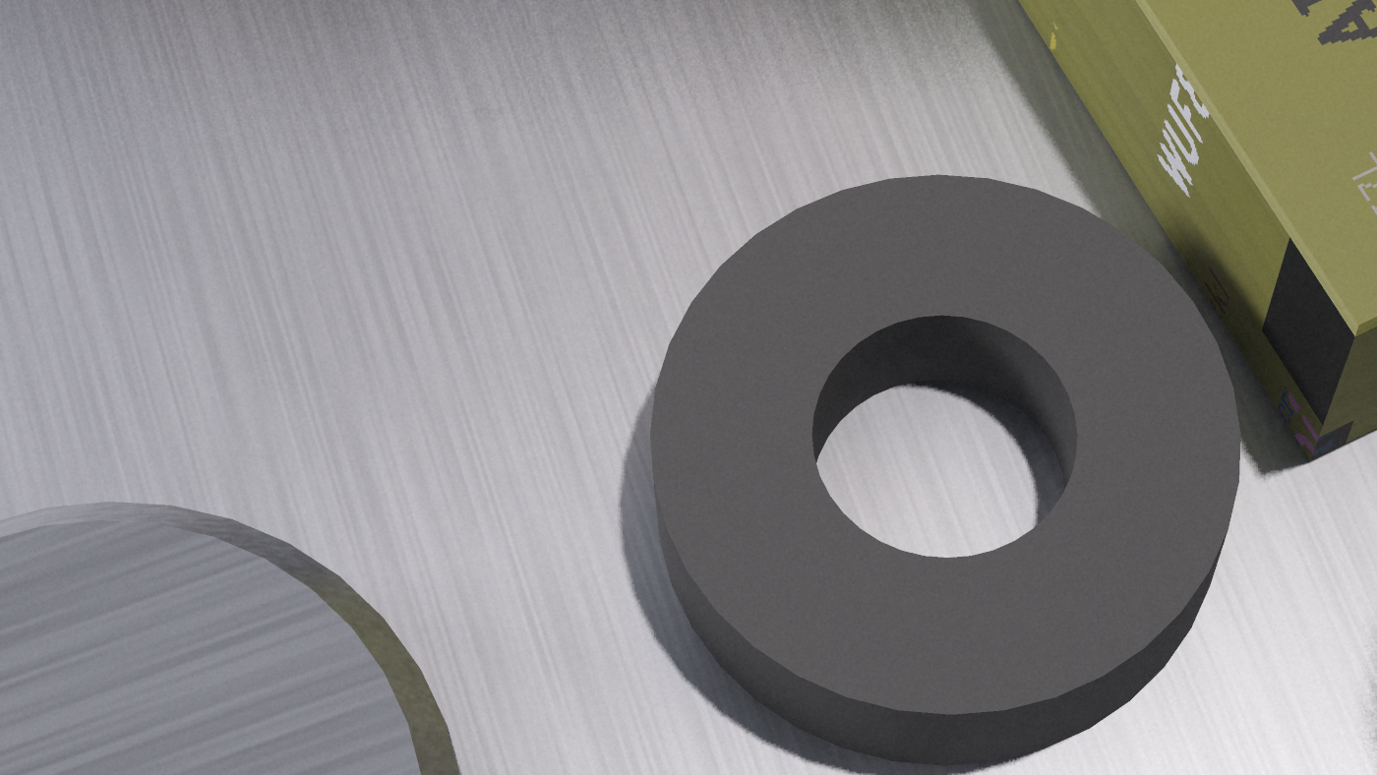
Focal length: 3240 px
What distance separates pixel column 1366, row 251 from the camera?
A) 18.2 cm
B) 37.9 cm

B) 37.9 cm

Between pixel column 705, row 391 and pixel column 114, row 81, how far is it?
A) 5.7 cm
B) 17.5 cm
C) 10.0 cm

C) 10.0 cm

So how far away from us is pixel column 1174, row 333 in this picture?
A) 15.6 cm
B) 9.8 cm
C) 24.8 cm
D) 39.6 cm

D) 39.6 cm

